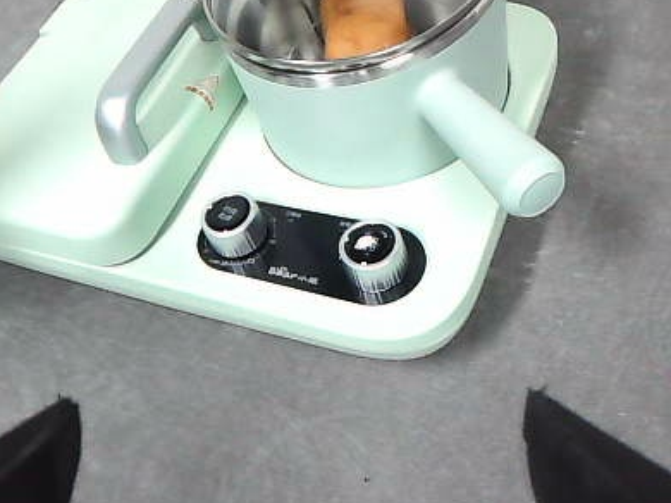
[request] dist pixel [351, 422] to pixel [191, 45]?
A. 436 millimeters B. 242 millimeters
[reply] B. 242 millimeters
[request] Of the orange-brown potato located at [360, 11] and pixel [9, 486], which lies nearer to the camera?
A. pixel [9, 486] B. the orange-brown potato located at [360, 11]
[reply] A. pixel [9, 486]
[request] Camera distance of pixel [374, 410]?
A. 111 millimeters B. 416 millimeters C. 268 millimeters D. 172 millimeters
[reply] B. 416 millimeters
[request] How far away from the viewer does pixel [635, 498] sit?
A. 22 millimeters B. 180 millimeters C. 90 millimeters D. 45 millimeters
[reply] C. 90 millimeters
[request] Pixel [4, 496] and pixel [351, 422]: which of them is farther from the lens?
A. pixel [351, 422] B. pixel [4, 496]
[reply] A. pixel [351, 422]
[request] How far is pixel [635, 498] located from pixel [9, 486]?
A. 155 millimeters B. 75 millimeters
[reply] B. 75 millimeters
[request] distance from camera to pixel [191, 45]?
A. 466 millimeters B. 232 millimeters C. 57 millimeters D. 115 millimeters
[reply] A. 466 millimeters
